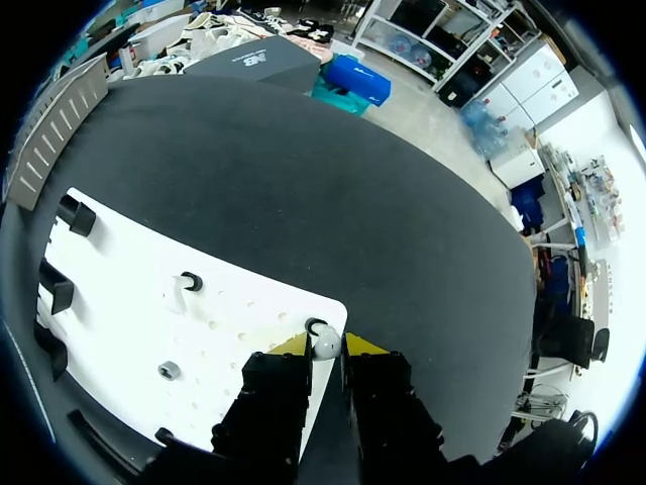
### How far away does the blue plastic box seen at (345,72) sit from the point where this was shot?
74.5 centimetres.

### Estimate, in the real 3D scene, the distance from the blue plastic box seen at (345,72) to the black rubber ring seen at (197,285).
110.8 centimetres.

